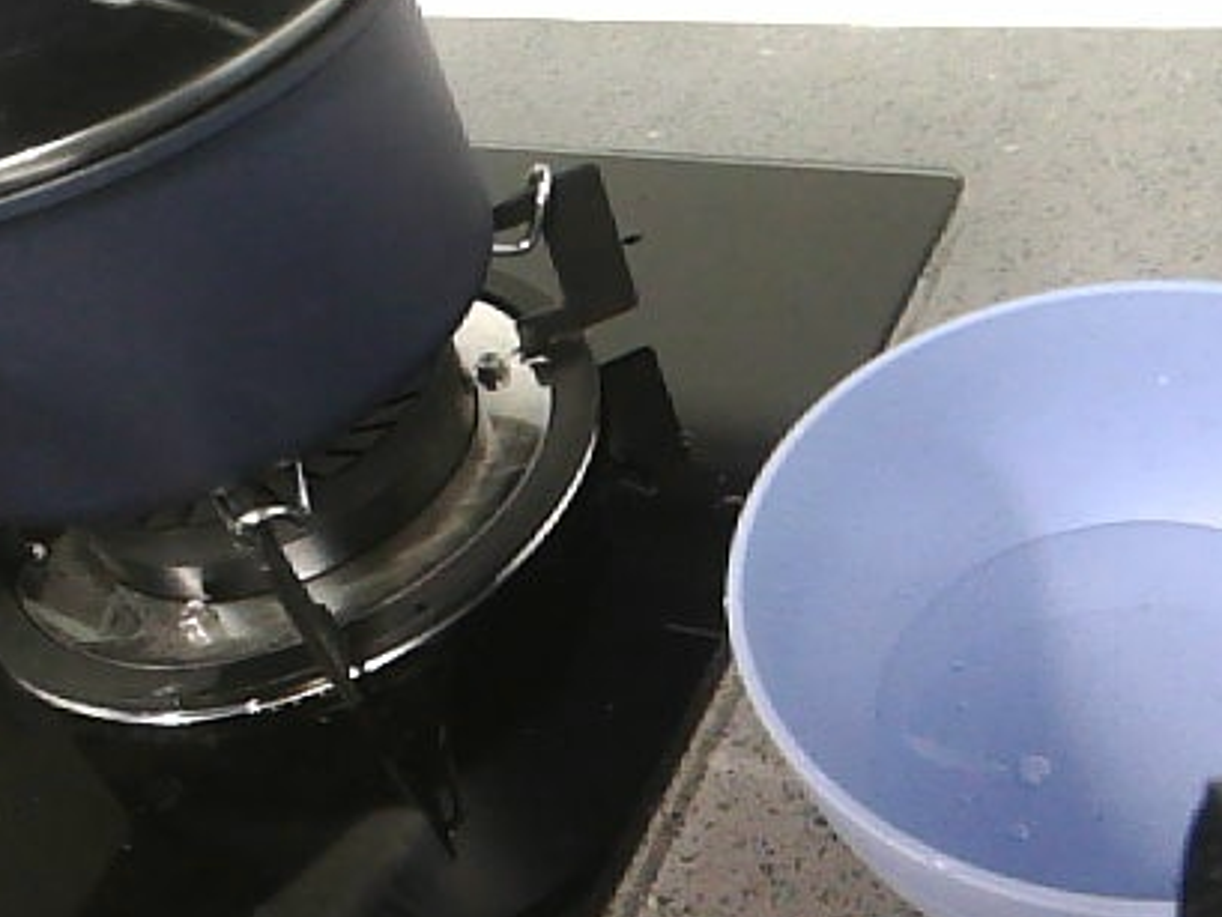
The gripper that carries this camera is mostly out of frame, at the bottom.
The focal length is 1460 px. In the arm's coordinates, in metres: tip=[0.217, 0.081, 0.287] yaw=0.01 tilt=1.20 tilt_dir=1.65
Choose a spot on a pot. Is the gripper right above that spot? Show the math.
Pot: pixel (168, 207)
Spot straight below the gripper: below the image
Error right in the image ≈ -0.123 m
Error up in the image ≈ 0.180 m
Image right, in the arm's axes = (cos(yaw), sin(yaw)) = (cos(0.01), sin(0.01)) = (1.000, 0.010)
Image up, in the arm's axes = (-sin(yaw), cos(yaw)) = (-0.010, 1.000)
Move = error right × image right + error up × image up = -0.123 × (1.000, 0.010) + 0.180 × (-0.010, 1.000) = (-0.125, 0.179) m
New position = tip + move = (0.217, 0.081) + (-0.125, 0.179) = (0.092, 0.260) m
Length of the move = √((-0.125)² + 0.179²) = 0.218 m
Lined up (within 0.02 m)? 0.218 ≥ 0.02, so no
